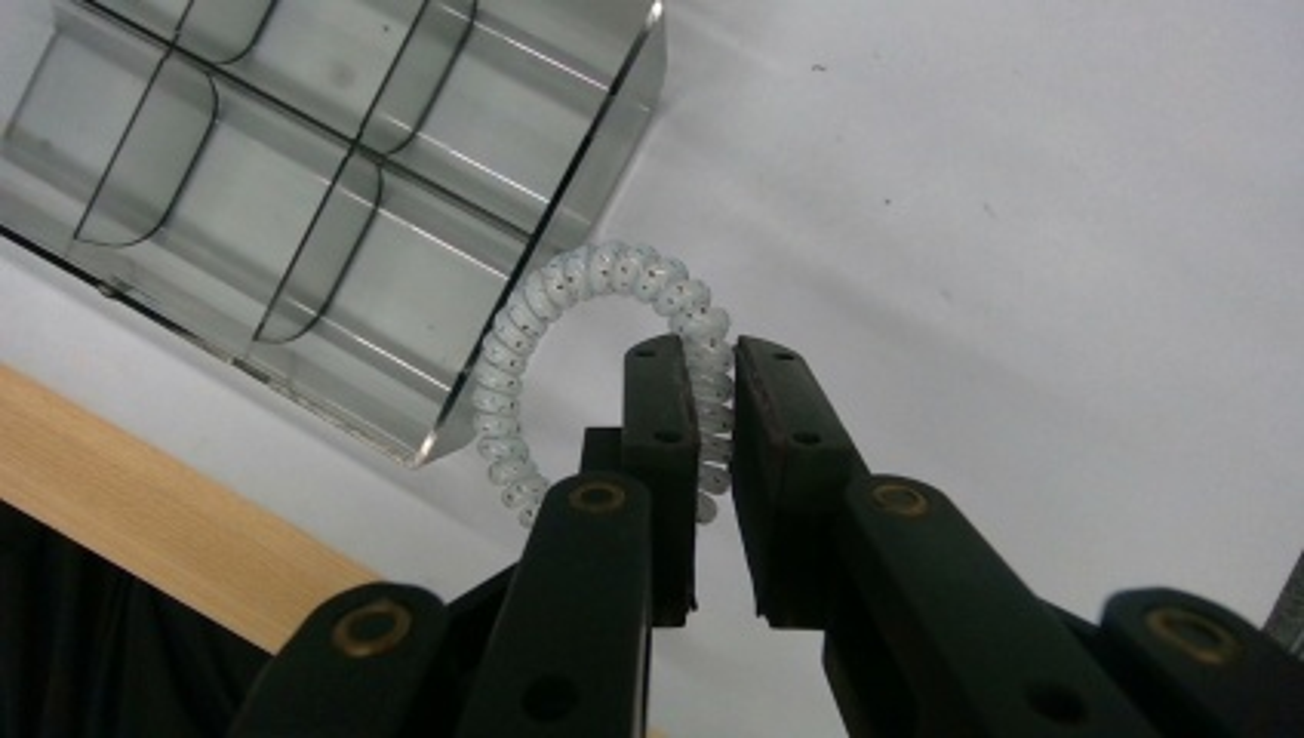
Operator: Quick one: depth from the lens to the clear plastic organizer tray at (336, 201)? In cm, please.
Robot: 20.1
